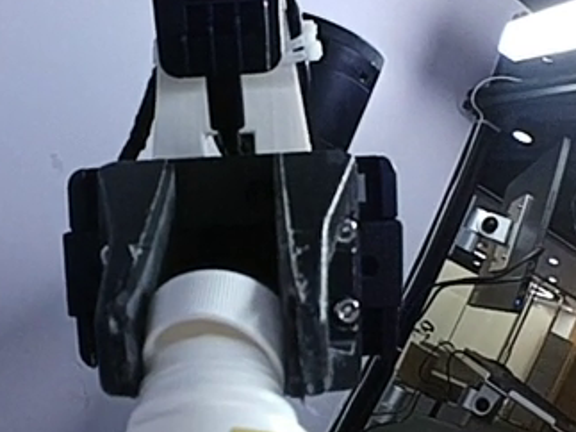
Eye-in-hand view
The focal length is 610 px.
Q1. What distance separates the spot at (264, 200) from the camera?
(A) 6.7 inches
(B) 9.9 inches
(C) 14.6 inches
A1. A

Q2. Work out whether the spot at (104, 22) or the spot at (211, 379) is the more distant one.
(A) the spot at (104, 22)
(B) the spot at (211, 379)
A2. A

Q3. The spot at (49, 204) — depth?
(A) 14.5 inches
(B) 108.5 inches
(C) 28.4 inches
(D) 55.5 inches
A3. C

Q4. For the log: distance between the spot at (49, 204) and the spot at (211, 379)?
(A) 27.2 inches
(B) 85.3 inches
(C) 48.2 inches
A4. A

